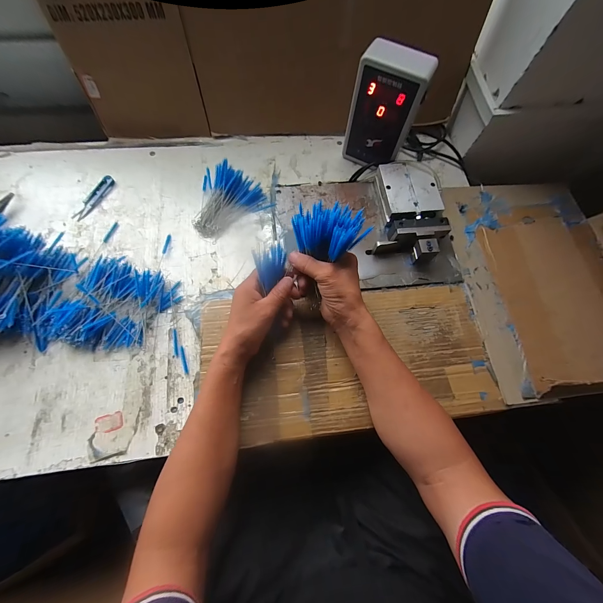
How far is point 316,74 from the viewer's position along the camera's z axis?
52.2 cm

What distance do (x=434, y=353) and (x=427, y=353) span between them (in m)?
0.012

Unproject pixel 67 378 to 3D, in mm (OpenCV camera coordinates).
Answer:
(-345, 113, 397)

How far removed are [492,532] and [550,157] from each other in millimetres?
1095

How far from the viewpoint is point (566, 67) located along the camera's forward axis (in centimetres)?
71.2

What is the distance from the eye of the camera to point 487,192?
1.801 ft

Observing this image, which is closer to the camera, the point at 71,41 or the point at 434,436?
the point at 434,436

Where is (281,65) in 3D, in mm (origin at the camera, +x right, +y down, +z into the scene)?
(-37, -454, 515)

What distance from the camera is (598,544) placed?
2.097ft

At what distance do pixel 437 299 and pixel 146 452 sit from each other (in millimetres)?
503

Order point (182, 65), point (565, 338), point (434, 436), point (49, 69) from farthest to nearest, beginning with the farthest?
point (49, 69)
point (182, 65)
point (565, 338)
point (434, 436)

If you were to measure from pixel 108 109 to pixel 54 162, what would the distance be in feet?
0.500

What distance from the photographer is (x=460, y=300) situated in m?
0.460

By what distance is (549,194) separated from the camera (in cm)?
56.8

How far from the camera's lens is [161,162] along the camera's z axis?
1.801 feet

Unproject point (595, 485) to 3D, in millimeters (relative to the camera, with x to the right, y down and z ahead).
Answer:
(690, 431, 629)

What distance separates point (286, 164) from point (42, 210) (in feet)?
1.543

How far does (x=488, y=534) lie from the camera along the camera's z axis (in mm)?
249

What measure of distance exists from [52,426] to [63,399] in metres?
0.035

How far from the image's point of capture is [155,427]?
0.379m

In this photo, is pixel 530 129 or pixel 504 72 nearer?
pixel 504 72

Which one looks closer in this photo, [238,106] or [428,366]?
[428,366]

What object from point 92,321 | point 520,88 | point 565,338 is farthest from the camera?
point 520,88
